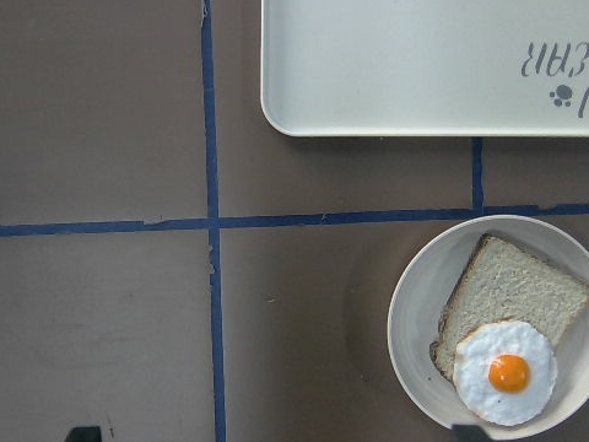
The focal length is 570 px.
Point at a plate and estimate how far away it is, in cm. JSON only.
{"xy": [423, 289], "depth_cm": 51.3}
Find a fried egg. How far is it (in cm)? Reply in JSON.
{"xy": [506, 360], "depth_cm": 48.7}
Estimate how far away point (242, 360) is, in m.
0.529
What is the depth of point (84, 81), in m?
0.517
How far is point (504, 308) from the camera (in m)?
0.497
